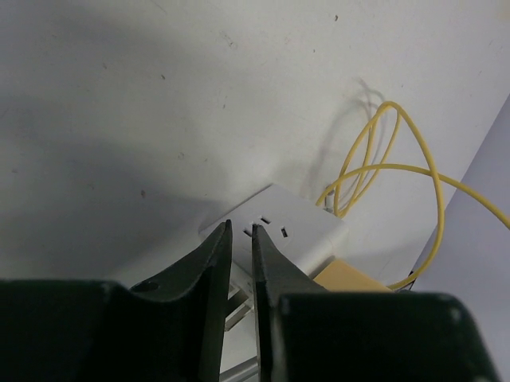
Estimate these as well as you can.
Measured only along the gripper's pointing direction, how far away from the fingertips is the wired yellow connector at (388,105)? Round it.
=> About 14 centimeters.
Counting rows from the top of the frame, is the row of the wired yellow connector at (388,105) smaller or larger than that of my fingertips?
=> Smaller.
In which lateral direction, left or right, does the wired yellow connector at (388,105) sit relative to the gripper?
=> Right!
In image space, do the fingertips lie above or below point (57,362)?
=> Above.
